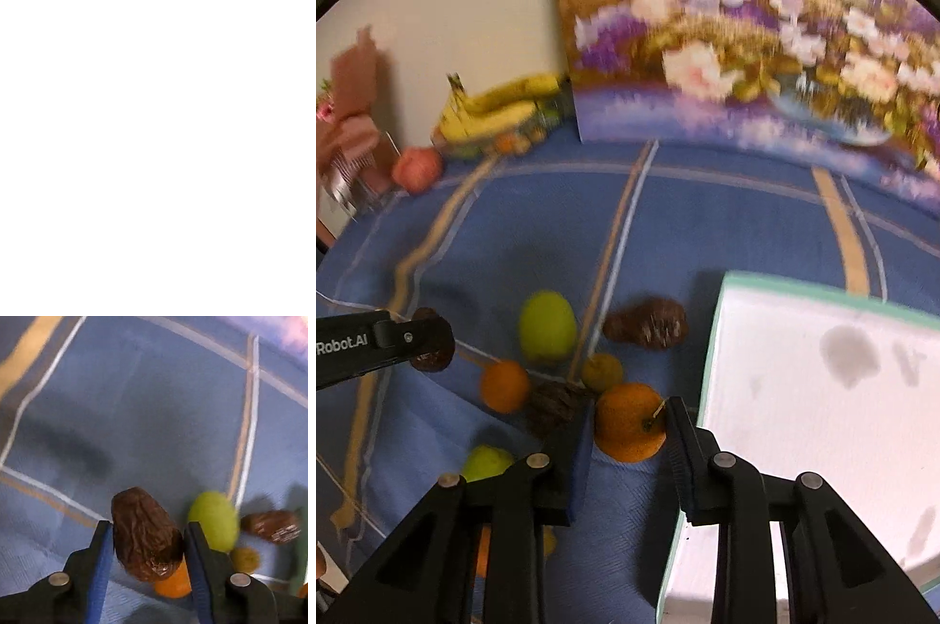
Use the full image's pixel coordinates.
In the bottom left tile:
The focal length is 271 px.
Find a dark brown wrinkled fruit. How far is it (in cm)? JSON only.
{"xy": [145, 539], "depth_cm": 10.6}
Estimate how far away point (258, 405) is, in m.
0.271
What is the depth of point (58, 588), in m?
0.071
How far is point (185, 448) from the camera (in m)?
0.230
